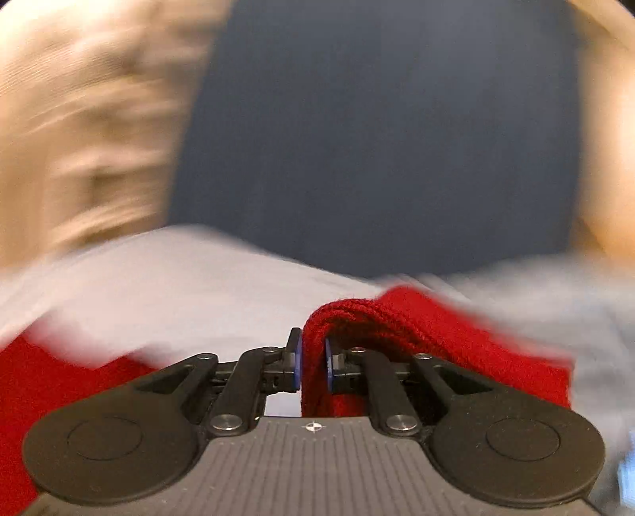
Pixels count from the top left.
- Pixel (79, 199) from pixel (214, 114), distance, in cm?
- 60.1 cm
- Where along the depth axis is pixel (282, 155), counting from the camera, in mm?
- 1007 mm
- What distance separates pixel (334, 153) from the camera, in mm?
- 966 mm
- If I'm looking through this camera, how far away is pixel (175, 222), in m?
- 1.147 m
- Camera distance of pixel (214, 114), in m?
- 1.006 m
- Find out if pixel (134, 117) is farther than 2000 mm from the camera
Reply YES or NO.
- NO
